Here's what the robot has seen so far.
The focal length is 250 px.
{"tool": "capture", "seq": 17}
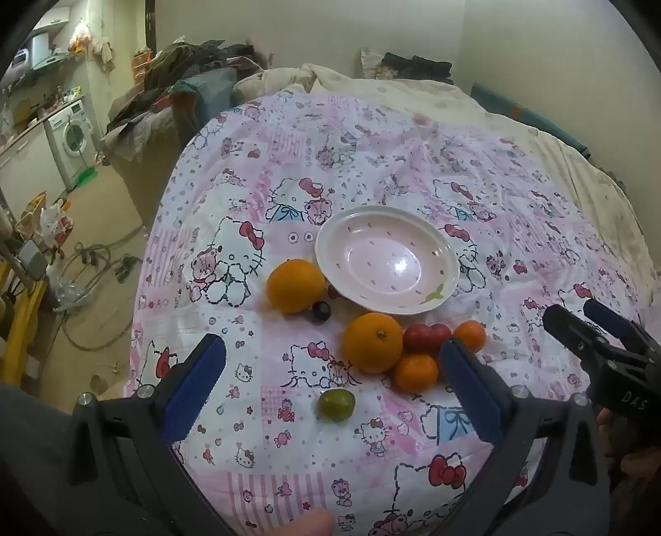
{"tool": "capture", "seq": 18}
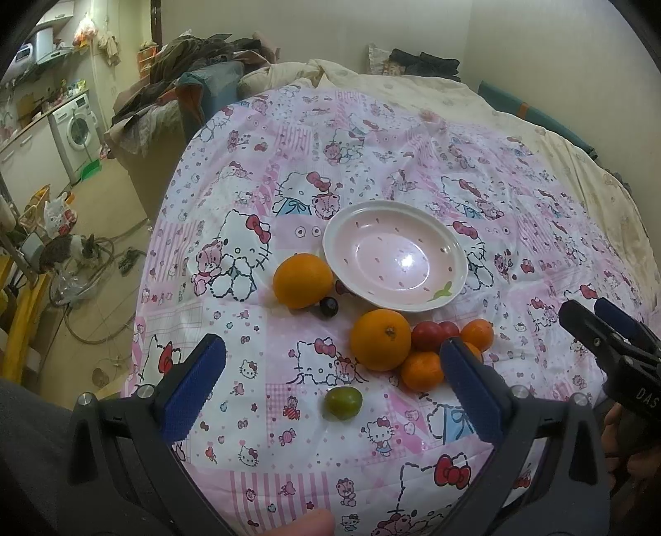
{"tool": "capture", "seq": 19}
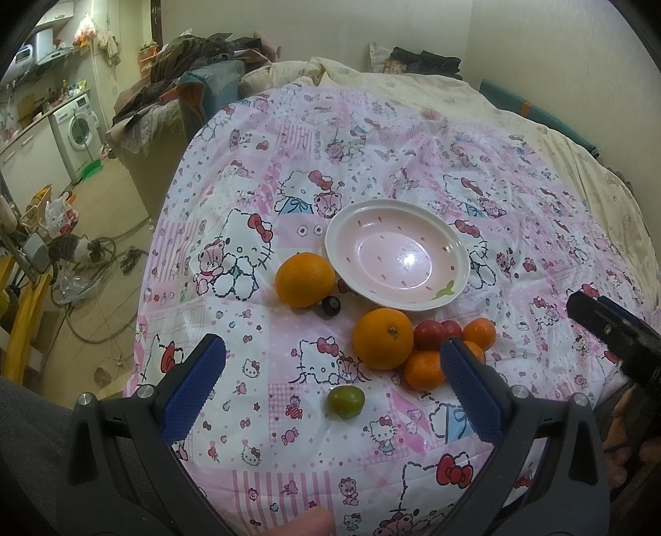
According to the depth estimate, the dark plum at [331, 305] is 10.5 inches from the camera.
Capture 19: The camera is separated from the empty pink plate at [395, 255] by 13.7 inches.
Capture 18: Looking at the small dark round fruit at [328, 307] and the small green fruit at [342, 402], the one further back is the small dark round fruit.
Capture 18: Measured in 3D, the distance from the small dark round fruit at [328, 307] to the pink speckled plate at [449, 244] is 8.2 inches.
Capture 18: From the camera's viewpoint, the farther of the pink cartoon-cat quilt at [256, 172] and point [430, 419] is the pink cartoon-cat quilt at [256, 172].
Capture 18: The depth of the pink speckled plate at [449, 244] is 13.7 inches.
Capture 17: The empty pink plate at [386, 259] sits 14.1 inches from the camera.
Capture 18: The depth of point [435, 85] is 41.1 inches.
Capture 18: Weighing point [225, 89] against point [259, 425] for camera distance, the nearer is point [259, 425].
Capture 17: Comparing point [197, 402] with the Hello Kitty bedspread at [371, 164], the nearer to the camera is point [197, 402].
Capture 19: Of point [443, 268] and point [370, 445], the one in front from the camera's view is point [370, 445].
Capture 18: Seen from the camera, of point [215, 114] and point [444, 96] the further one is point [444, 96].
